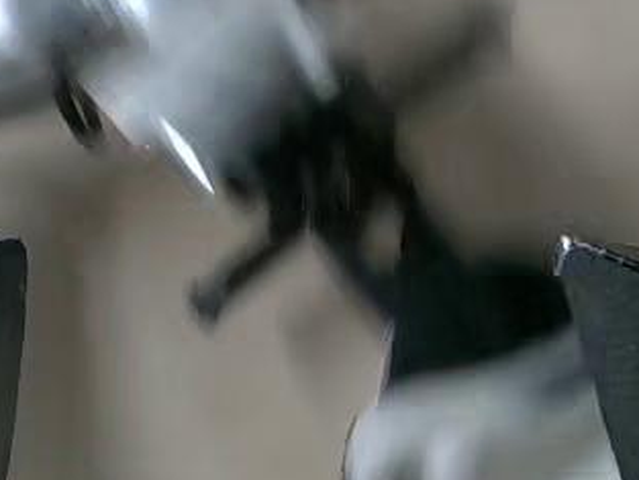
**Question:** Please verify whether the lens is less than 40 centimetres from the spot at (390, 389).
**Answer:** yes

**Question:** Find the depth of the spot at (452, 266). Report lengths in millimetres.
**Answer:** ~222 millimetres

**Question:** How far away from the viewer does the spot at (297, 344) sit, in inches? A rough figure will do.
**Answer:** ~9 inches

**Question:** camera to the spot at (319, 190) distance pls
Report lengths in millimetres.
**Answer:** ~220 millimetres

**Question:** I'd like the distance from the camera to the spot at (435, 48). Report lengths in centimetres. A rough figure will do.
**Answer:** ~26 centimetres

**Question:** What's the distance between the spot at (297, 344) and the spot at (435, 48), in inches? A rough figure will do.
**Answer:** ~4 inches

